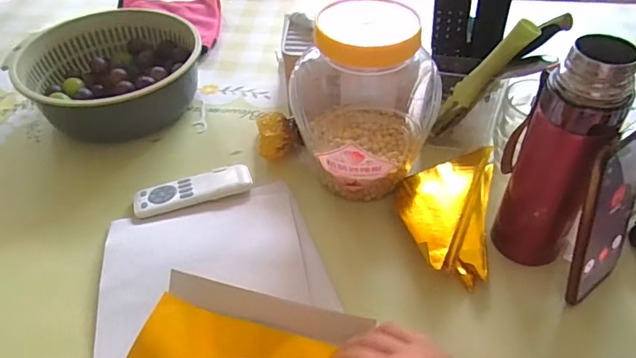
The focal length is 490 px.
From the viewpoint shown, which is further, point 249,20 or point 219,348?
point 249,20

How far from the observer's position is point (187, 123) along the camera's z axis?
2.167 ft

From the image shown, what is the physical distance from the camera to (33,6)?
3.026 ft

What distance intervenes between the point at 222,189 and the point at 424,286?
240 millimetres

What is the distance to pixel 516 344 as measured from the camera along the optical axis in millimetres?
427

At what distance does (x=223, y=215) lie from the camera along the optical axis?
1.717ft

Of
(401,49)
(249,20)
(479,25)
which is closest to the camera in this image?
(401,49)

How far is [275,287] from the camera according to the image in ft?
1.51

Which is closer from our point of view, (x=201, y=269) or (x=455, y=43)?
(x=201, y=269)

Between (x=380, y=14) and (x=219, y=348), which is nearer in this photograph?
(x=219, y=348)

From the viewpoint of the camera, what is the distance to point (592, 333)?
0.43m

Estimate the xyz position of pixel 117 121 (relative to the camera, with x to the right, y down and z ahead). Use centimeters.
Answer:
(-25.5, -7.2, 63.8)

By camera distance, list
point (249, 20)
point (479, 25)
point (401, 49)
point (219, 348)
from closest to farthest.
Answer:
point (219, 348), point (401, 49), point (479, 25), point (249, 20)

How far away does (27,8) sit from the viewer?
921 mm

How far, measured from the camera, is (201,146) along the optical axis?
0.63m

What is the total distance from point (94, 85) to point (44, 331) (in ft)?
1.18

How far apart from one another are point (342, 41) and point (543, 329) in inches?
12.54

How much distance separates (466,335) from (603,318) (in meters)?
0.13

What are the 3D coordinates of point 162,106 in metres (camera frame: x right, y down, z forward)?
(-0.202, -0.093, 0.649)

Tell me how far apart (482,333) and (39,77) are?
62.6 cm

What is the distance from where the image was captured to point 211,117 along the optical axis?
66.7cm

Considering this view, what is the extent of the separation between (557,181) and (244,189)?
1.037 feet

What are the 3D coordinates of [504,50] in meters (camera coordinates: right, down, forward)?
(0.198, -0.136, 0.526)
